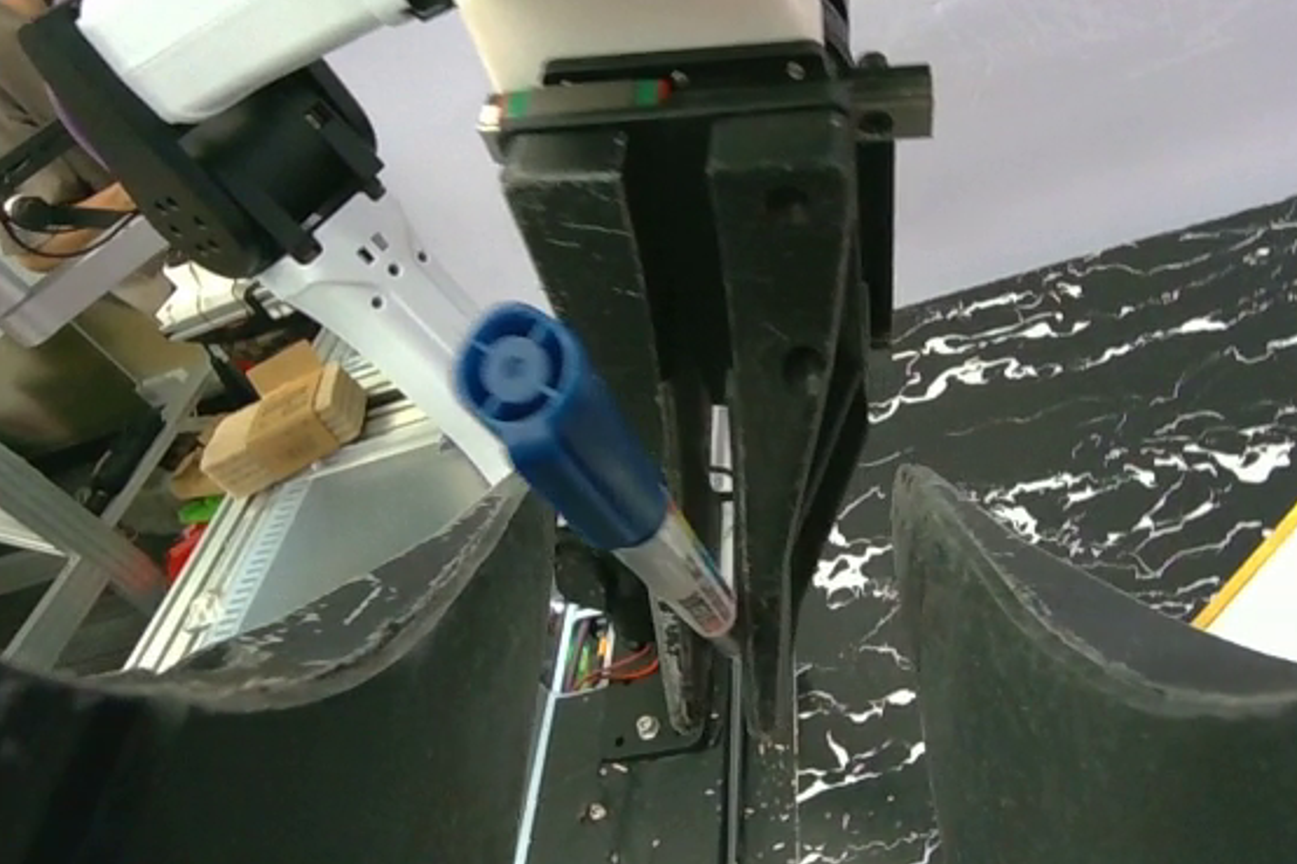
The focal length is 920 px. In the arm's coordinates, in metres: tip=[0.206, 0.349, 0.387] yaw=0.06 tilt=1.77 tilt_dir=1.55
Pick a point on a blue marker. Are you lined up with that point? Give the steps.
Blue marker: at (527, 382)
Spot straight below the gripper: below the image
Gap right in the image ≈ 0.000 m
Gap up in the image ≈ -0.037 m (as if seen from straight overhead; perspective puts the point's pixel above the landing spot)
Image right, in the arm's axes = (cos(yaw), sin(yaw)) = (cos(0.06), sin(0.06)) = (0.998, 0.060)
Image up, in the arm's axes = (-sin(yaw), cos(yaw)) = (-0.060, 0.998)
Move = gap right * image right + gap up * image up = 0.000 * (0.998, 0.060) + (-0.037) * (-0.060, 0.998) = (0.002, -0.037) m
Goal = tip + move = (0.206, 0.349) + (0.002, -0.037) = (0.208, 0.312) m
Length of the move = sqrt(0.002^2 + (-0.037)^2) = 0.037 m
Lined up (within 0.02 m)? 0.037 >= 0.02, so no
